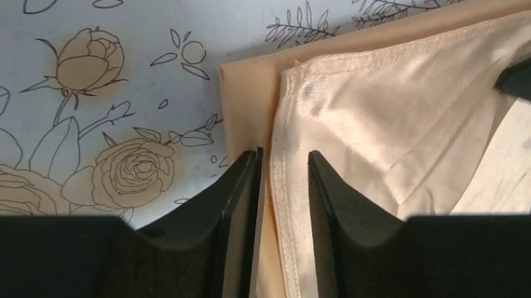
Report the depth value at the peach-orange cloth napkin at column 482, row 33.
19.4 centimetres.

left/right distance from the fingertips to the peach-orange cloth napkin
Right: 9.7 centimetres.

